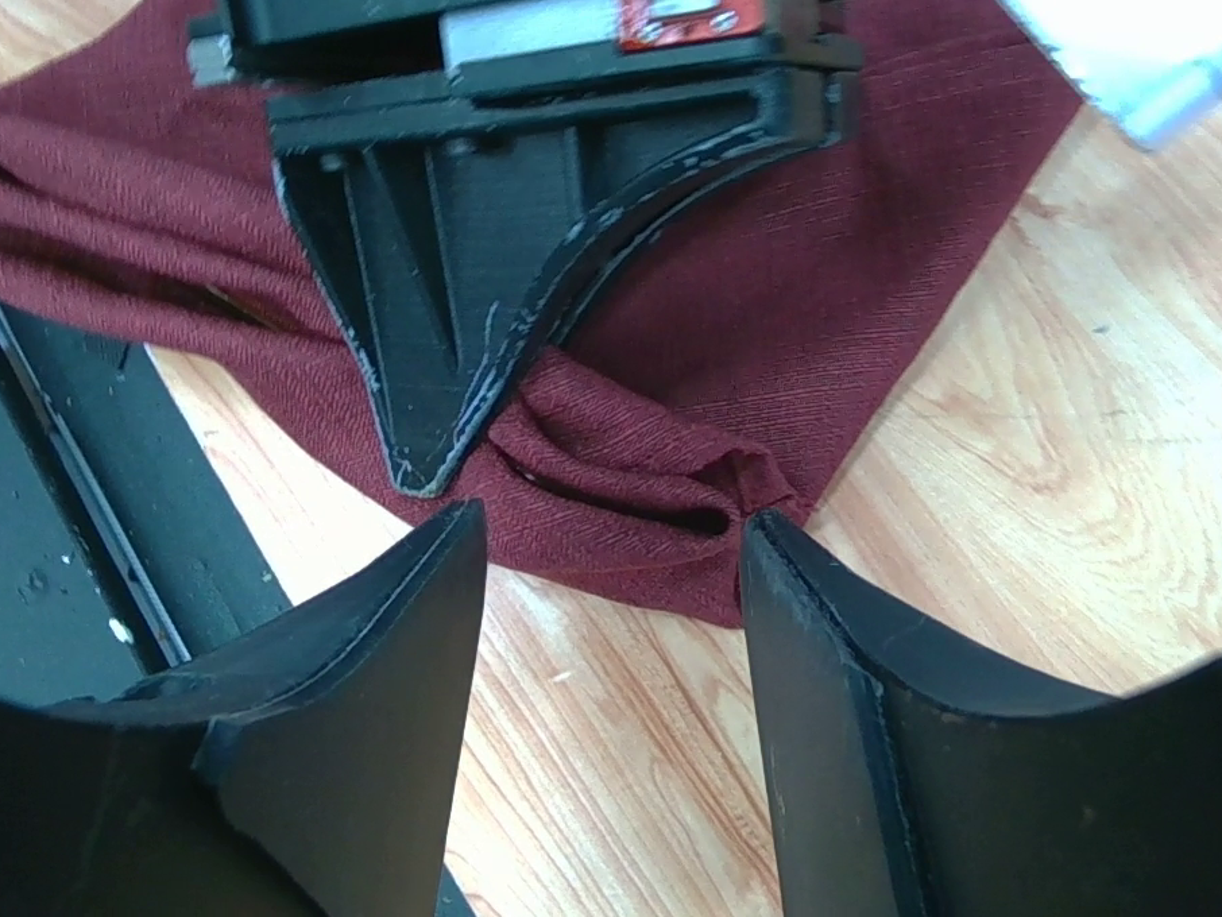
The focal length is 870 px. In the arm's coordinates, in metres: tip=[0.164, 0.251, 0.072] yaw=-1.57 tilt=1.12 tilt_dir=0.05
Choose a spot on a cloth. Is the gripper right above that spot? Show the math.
Cloth: at (66, 186)
Where the gripper would land: (629, 550)
Offset right in the picture: about -0.133 m
Offset up in the picture: about 0.085 m
Picture right, in the arm's axes = (cos(yaw), sin(yaw)) = (cos(-1.57), sin(-1.57)) = (0.001, -1.000)
Picture up, in the arm's axes = (-sin(yaw), cos(yaw)) = (1.000, 0.001)
Move = offset right * picture right + offset up * picture up = -0.133 * (0.001, -1.000) + 0.085 * (1.000, 0.001) = (0.085, 0.133) m
Target = tip + move = (0.164, 0.251) + (0.085, 0.133) = (0.249, 0.384) m
Distance to move = sqrt(0.085^2 + 0.133^2) = 0.158 m
Lined up (within 0.02 m)? 0.158 >= 0.02, so no
